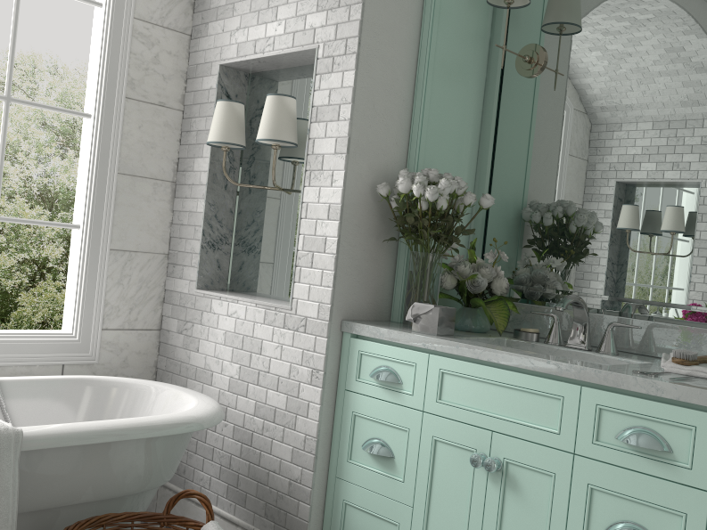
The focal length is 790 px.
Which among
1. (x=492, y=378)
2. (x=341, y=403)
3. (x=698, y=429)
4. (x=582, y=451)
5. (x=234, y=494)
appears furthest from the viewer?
(x=234, y=494)

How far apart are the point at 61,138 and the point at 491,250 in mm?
6816

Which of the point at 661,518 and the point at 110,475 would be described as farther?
the point at 110,475

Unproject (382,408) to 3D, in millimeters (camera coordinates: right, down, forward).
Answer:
(108, 545, 3011)

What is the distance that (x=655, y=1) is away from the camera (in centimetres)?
311

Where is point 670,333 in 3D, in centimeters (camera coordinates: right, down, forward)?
(118, 26, 298)

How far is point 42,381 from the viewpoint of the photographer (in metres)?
3.26

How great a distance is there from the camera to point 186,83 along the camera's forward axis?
13.0ft

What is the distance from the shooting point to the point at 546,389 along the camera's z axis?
2.53 meters

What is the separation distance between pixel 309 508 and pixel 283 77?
1.94 metres

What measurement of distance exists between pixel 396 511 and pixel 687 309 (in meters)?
1.30

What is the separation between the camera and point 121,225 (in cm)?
378

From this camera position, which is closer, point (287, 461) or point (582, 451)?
point (582, 451)

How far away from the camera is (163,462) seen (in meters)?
2.88

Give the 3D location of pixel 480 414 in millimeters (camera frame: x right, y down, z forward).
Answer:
(429, 509, 2702)

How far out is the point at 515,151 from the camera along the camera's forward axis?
3518 millimetres

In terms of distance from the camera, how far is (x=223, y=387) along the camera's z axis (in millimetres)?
3586

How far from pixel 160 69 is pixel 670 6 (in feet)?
7.57

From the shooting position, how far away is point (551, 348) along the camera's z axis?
121 inches

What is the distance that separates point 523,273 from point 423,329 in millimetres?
703

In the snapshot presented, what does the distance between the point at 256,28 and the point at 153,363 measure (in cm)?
172

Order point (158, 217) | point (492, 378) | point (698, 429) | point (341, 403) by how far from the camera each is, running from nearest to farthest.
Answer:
point (698, 429) < point (492, 378) < point (341, 403) < point (158, 217)

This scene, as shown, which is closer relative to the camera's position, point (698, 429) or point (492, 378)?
point (698, 429)
